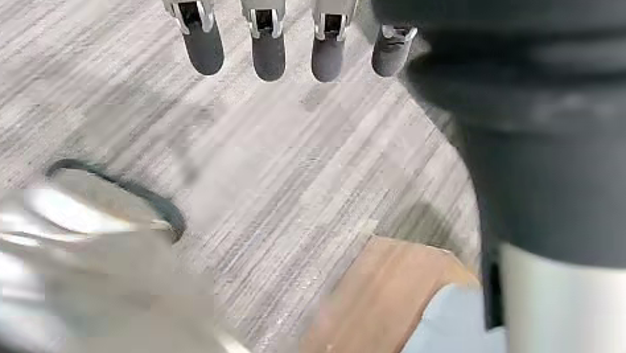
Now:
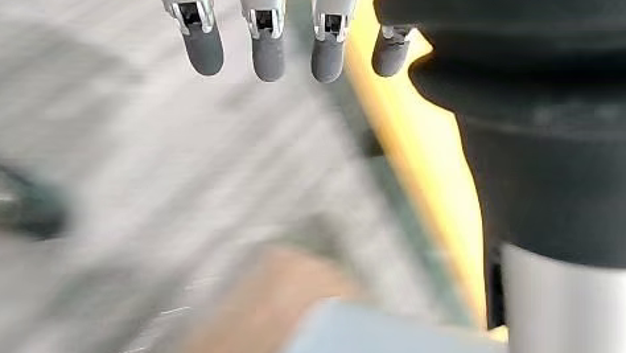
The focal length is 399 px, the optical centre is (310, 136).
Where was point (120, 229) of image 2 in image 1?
[235, 232]
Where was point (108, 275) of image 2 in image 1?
[231, 275]
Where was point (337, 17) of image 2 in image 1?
on the gripper
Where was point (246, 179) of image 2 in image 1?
[340, 175]
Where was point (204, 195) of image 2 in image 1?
[303, 194]
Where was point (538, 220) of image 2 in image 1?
on the gripper
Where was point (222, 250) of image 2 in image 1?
[327, 246]
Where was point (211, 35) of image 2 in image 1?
on the gripper
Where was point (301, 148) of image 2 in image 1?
[389, 139]
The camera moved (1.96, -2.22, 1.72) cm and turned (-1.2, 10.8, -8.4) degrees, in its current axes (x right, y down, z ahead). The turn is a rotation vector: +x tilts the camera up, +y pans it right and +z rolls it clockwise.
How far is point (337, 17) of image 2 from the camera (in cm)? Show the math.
In image 1: it moves with the camera, so can't triangulate
Depth ≈ 14.6 cm
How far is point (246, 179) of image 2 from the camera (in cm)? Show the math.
In image 1: (340, 175)
Lens distortion: small
Without the rotation = (340, 175) rotated by (1.2, -10.8, 8.4) degrees = (259, 165)
Shift in y = 165 − 179 = -14 px
Pixels from centre = 165 − 136 = 29 px
Depth = (focal length × move down − pixels from centre × move ahead) ÷ shift = (399 × (-2.22) − 29 × 1.72) ÷ (-14) = (-885.78 − 49.88) ÷ (-14) = -935.66 ÷ (-14) = 66.8 cm
